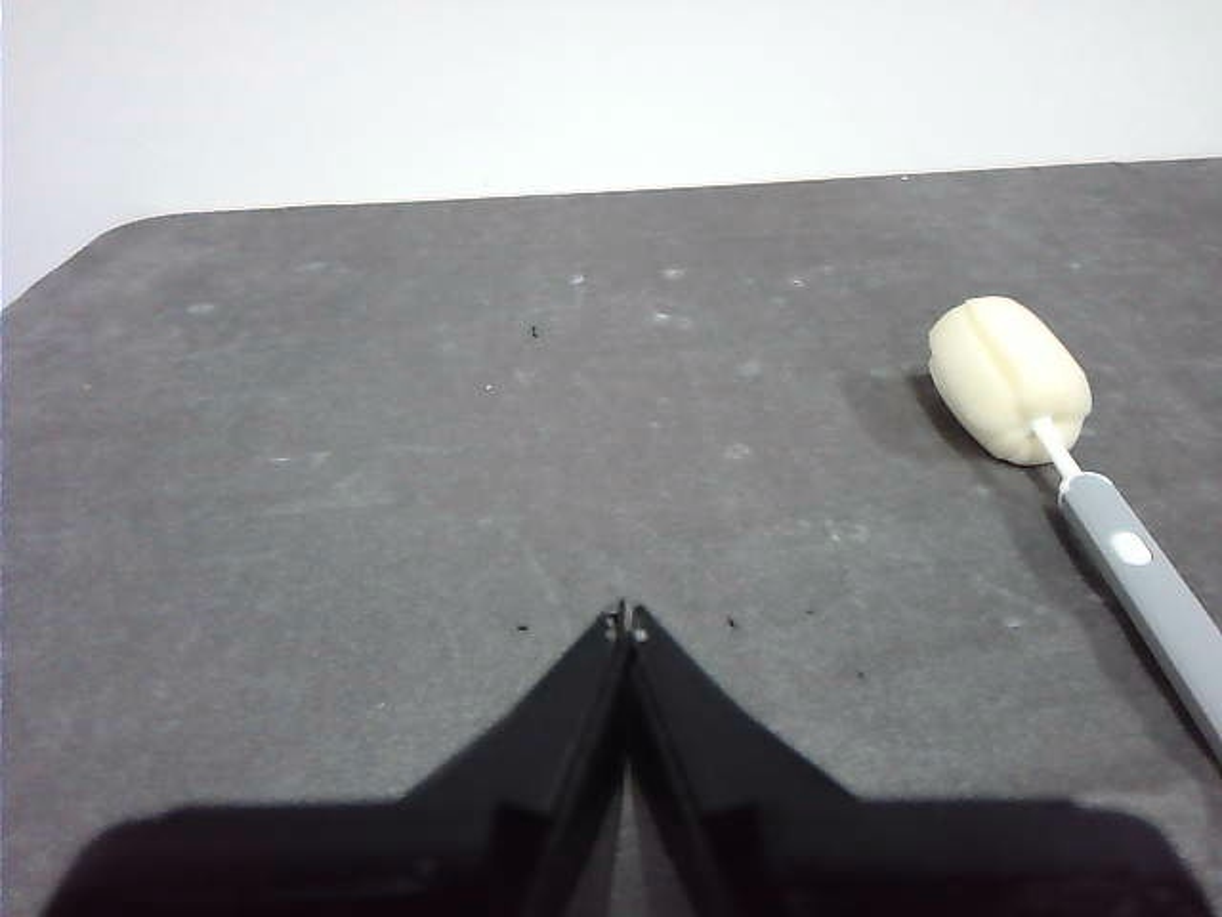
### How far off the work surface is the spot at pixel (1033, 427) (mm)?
Its height is 24 millimeters.

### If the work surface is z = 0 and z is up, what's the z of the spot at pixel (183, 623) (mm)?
It's 0 millimeters up.

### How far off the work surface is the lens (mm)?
The camera is at 211 millimeters.

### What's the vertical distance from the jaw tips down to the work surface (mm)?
I'd estimate 116 millimeters.

